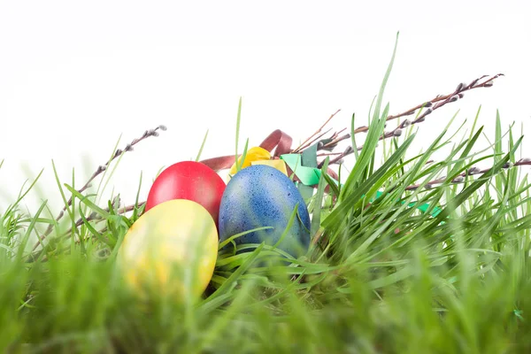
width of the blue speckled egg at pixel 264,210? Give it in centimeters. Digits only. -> 4.1
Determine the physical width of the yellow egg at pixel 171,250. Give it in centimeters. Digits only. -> 4.6
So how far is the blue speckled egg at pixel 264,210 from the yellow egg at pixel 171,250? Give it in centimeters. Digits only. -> 6.1
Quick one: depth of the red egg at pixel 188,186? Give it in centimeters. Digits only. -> 37.4
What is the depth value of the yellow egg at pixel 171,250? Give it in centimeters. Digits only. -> 30.5
